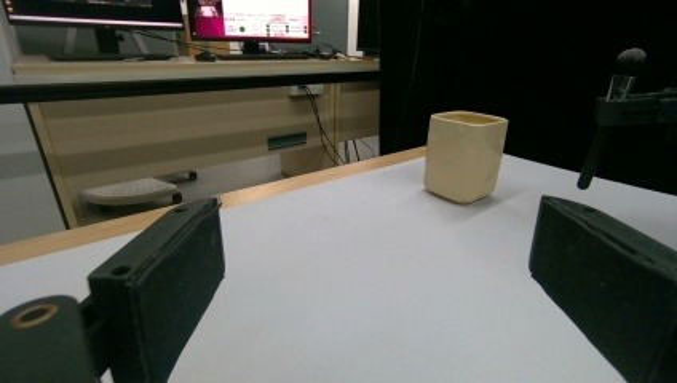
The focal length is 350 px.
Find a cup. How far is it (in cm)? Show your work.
Location: (465, 155)
Endpoints: (426, 151), (500, 163)
Size in pixels = sqrt((500 - 426)**2 + (163 - 151)**2) = 75 px
True size ~ 9.8 cm
Depth = focal length * true size / size in pixels = 350 * 9.8 / 75 = 45.7 cm
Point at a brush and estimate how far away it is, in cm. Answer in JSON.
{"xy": [621, 86], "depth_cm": 33.1}
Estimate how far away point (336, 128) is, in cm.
177.5
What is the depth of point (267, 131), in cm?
157.9
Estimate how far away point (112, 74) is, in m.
1.110
